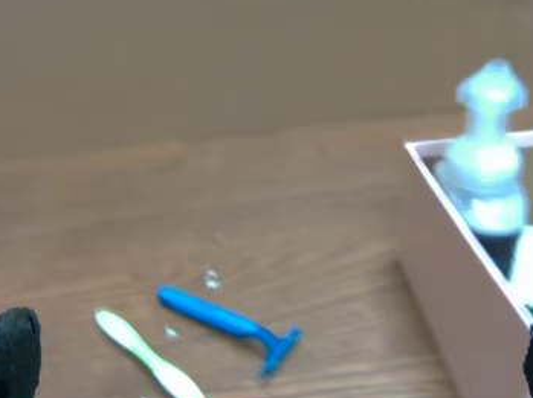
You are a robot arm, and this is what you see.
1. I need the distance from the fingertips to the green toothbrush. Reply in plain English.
The green toothbrush lies roughly 238 millimeters from the fingertips.
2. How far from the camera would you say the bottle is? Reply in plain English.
The camera's distance to the bottle comes out to 278 millimeters.
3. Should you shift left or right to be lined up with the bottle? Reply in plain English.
Measured against the claw, the bottle lies right.
